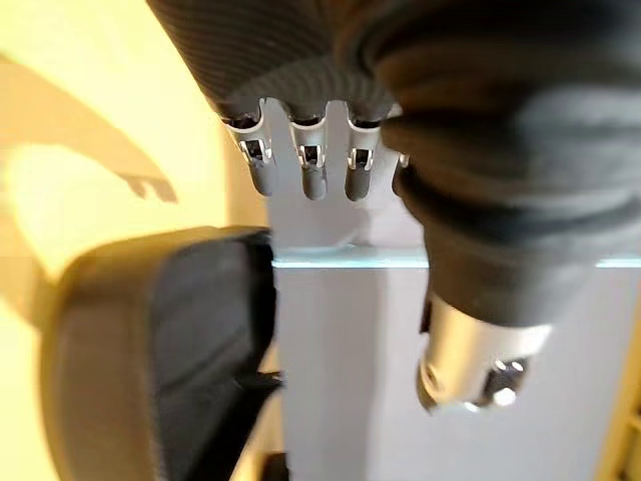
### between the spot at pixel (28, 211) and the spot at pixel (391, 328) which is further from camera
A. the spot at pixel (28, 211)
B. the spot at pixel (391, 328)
B.

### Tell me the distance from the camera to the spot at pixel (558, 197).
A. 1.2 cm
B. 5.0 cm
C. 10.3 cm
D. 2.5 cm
B.

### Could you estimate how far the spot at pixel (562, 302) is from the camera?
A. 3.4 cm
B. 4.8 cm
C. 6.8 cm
C.

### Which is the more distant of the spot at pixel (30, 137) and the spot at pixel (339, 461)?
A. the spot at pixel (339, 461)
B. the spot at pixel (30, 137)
A.

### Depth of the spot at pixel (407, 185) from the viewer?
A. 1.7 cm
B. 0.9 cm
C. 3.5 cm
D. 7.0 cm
D.

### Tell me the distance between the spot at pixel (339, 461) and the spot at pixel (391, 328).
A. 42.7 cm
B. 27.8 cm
A.

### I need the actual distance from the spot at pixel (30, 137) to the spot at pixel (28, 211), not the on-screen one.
2.4 cm.

